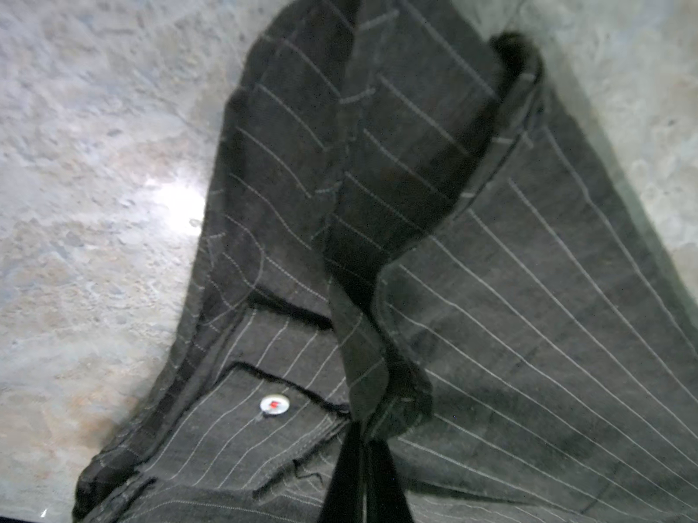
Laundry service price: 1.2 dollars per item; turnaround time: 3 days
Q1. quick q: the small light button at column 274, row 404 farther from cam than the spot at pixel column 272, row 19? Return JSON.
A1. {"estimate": true}

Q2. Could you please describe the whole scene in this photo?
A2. A dark grey piece of fabric with thin pale lines lies loosely folded on a shiny, mottled stone-like surface. A small whitish button with a reddish centre rests on or is attached to the fabric, and the dark tip of a gripper reaches in from the bottom edge. A bright patch of light reflects off the surface on the left.

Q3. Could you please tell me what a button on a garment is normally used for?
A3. It is normally used to fasten parts of a garment together.

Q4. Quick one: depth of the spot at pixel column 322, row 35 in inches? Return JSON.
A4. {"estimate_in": 2.9}

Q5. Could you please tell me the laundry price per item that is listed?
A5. 1.2 dollars per item

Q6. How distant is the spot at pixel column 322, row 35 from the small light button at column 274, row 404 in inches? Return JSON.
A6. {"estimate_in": 4.7}

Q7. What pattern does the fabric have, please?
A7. Thin, pale stripes

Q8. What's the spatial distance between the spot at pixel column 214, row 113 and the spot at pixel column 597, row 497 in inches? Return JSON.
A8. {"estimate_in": 11.5}

